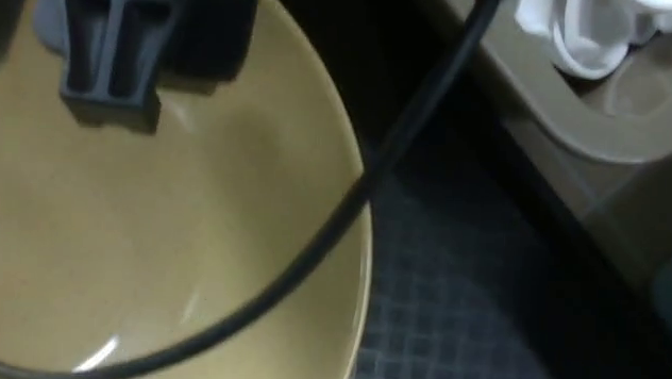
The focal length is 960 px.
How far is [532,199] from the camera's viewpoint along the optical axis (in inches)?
15.24

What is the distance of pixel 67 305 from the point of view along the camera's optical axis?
13.70 inches

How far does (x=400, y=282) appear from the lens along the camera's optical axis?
14.82 inches

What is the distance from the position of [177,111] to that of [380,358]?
0.121m

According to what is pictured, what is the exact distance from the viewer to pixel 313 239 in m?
0.314

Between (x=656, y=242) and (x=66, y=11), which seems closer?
(x=66, y=11)

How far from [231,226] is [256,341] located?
0.045m

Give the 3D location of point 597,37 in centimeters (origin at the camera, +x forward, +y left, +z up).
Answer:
(36.7, -9.4, 5.4)

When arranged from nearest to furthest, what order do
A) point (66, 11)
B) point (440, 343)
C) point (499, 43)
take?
point (66, 11)
point (499, 43)
point (440, 343)

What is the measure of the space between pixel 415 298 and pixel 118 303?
11.4cm

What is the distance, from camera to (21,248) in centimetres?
34.9

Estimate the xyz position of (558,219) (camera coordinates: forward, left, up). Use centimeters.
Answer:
(38.7, -8.6, -1.2)

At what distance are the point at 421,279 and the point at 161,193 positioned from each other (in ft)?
0.349

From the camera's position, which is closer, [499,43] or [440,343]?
[499,43]

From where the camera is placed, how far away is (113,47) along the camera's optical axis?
0.227 m

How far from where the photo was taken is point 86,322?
0.348m

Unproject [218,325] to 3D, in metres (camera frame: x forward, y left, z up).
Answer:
(0.333, 0.041, -0.047)

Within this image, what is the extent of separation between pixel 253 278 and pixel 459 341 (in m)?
0.090

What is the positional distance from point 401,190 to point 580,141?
9.2 cm

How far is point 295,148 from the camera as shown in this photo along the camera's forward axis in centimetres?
32.5

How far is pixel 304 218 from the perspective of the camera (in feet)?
1.069

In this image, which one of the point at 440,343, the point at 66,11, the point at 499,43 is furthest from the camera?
the point at 440,343
